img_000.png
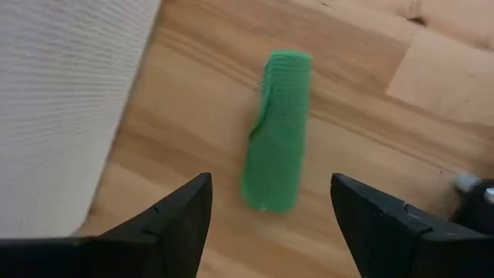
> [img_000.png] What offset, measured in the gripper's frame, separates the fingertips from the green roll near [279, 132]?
right: 0.6 cm, up: 0.6 cm, forward: 5.1 cm
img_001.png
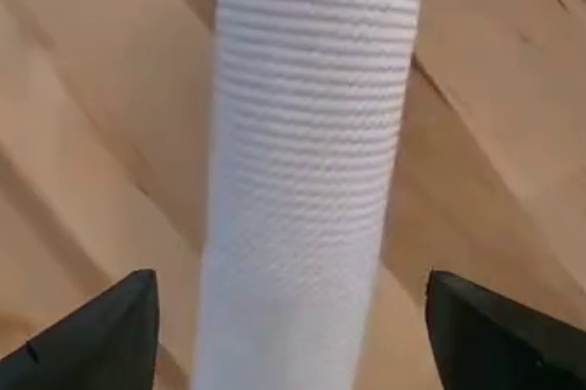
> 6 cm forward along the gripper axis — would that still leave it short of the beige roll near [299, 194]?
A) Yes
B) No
B
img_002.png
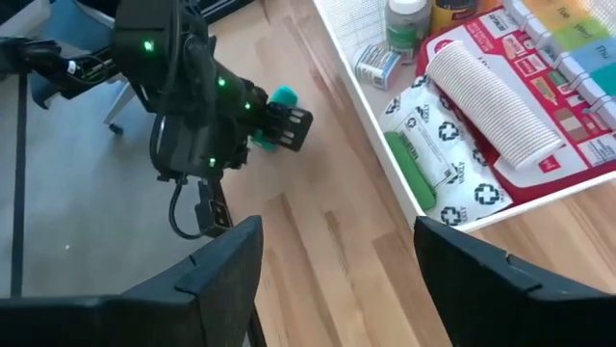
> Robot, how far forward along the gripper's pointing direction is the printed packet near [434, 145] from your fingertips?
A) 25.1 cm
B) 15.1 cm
A
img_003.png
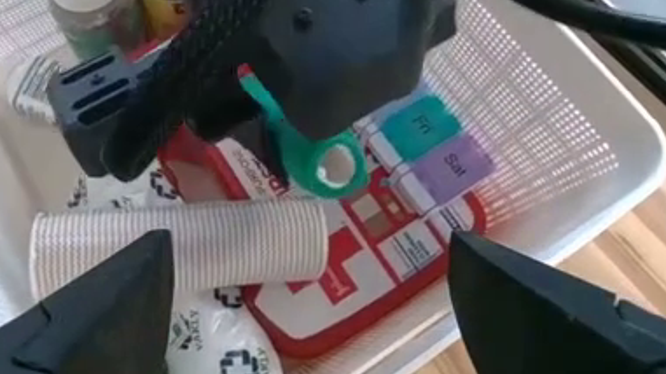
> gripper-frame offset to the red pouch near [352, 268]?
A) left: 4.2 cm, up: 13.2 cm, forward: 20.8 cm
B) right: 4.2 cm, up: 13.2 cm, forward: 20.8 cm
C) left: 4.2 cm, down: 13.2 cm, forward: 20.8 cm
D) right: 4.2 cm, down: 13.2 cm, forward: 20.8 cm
D
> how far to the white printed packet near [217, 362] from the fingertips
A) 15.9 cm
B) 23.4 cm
B
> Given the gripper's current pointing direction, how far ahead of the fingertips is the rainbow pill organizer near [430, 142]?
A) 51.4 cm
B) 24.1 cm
B
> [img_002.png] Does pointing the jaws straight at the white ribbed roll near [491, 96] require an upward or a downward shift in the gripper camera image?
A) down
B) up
B
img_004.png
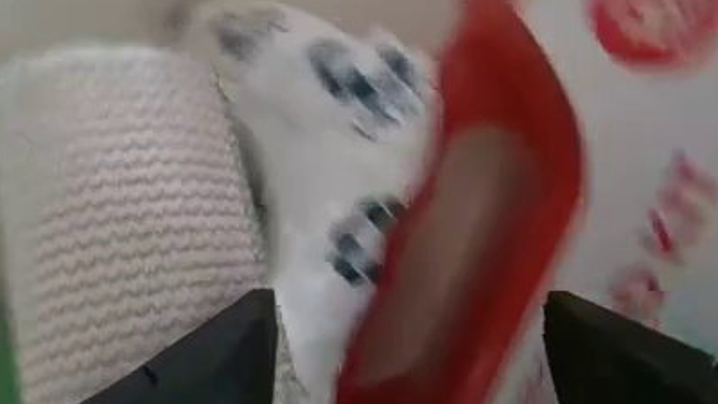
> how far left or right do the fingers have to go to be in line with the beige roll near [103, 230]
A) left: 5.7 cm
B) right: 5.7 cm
A
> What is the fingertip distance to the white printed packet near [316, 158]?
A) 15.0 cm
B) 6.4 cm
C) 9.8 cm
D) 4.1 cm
D
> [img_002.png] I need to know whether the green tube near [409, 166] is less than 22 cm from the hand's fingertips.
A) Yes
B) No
B
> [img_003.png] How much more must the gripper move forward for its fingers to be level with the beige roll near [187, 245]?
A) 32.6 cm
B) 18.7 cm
B
